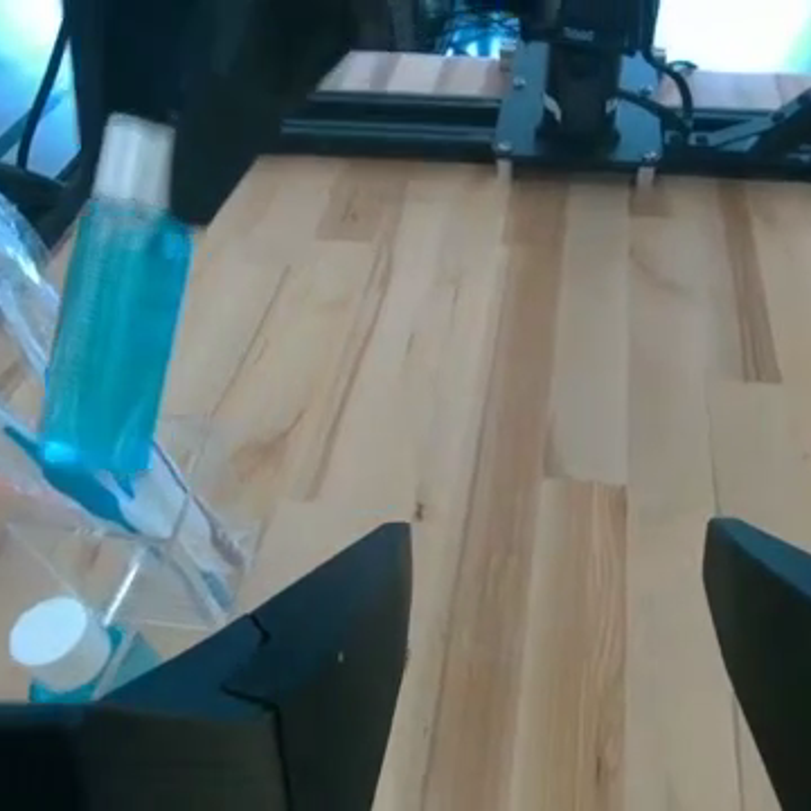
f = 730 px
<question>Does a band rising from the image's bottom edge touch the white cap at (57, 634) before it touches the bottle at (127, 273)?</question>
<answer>yes</answer>
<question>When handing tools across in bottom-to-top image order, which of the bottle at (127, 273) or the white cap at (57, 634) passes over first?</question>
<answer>the white cap</answer>
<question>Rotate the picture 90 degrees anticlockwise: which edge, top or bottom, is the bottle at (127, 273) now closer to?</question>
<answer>bottom</answer>
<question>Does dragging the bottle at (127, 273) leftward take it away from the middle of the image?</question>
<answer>yes</answer>
